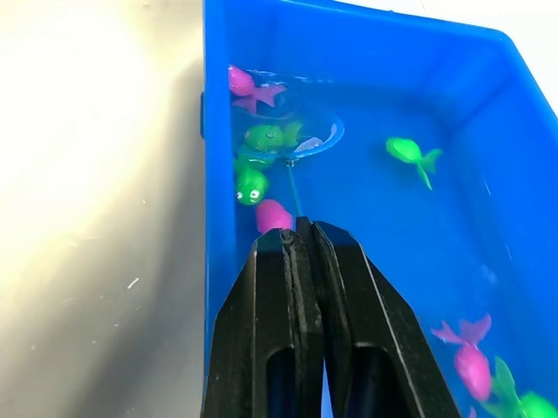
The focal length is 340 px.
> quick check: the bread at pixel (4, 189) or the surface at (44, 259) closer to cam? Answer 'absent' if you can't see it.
absent
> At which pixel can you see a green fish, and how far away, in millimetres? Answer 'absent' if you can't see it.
(269, 137), 196 mm
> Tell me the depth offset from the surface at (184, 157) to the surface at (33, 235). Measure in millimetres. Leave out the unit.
-37
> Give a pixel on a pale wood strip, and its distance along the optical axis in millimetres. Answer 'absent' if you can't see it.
absent
